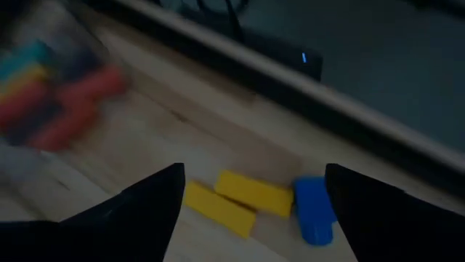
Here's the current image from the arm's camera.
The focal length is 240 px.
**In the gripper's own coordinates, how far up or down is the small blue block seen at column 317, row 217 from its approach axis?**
0.08 meters down.

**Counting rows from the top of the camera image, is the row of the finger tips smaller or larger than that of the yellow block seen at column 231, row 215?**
Smaller.

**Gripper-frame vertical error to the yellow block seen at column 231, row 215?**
0.10 meters down.

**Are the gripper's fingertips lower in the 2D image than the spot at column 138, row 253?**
No.

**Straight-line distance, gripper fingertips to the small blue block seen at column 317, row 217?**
About 0.12 meters.

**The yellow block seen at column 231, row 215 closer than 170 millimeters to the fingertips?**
Yes.

